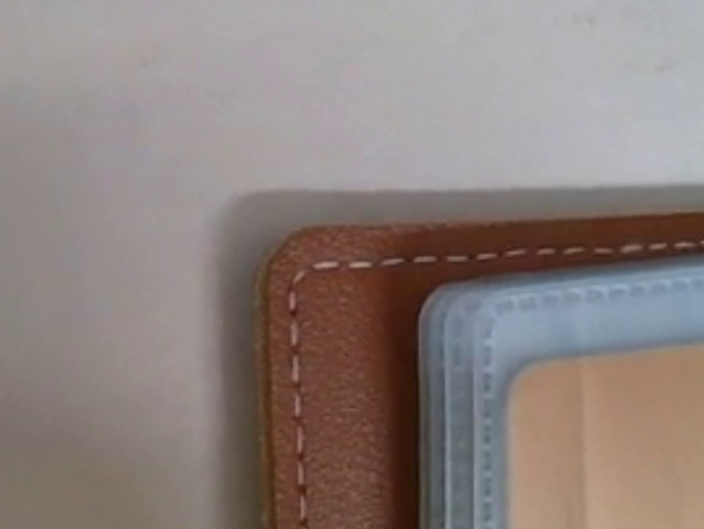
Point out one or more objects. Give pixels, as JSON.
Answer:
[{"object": "clear sleeve", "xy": [464, 493]}]

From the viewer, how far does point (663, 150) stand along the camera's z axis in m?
0.099

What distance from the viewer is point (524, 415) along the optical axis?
8.3 cm

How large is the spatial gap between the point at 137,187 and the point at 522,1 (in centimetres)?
3.7

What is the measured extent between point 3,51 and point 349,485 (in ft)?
0.143

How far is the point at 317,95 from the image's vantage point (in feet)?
0.281

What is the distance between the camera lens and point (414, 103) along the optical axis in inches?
3.51

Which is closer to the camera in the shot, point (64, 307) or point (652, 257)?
point (64, 307)

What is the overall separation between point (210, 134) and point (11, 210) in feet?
0.056

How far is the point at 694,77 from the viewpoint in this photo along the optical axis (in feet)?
0.329

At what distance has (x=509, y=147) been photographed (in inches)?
3.67

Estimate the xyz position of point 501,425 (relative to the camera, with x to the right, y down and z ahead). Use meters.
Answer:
(0.011, 0.013, 0.083)

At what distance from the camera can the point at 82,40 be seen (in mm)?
78

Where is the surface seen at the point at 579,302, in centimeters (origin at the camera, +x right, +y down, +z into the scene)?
(1.8, 0.3, 8.6)

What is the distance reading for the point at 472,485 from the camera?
83 mm

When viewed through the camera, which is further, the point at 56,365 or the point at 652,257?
the point at 652,257
